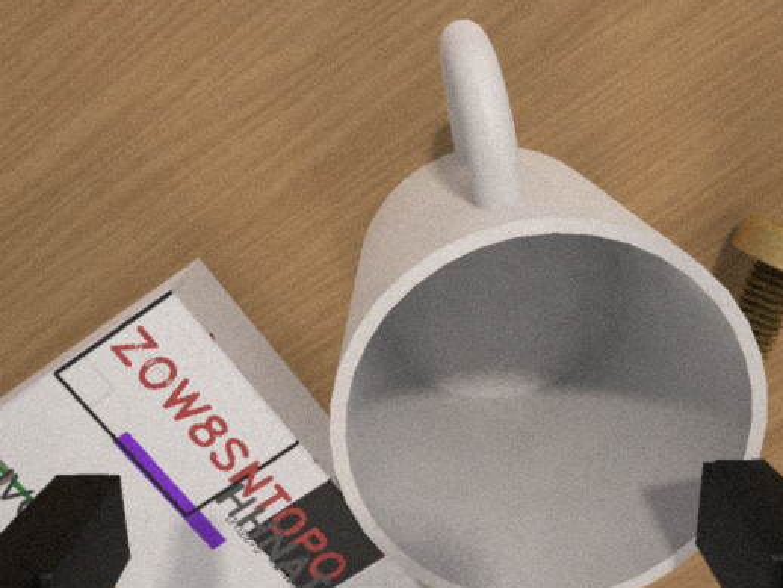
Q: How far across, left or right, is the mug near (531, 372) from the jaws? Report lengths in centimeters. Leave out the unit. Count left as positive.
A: -3.9
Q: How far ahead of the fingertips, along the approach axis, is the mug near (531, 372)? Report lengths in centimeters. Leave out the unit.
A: 9.4
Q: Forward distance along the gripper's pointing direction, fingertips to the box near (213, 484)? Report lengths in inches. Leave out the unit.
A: 2.7
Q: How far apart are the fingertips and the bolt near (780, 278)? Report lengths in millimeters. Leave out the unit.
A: 134
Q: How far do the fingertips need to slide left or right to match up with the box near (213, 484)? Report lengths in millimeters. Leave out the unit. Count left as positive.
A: 58
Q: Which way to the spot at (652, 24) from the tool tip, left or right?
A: right
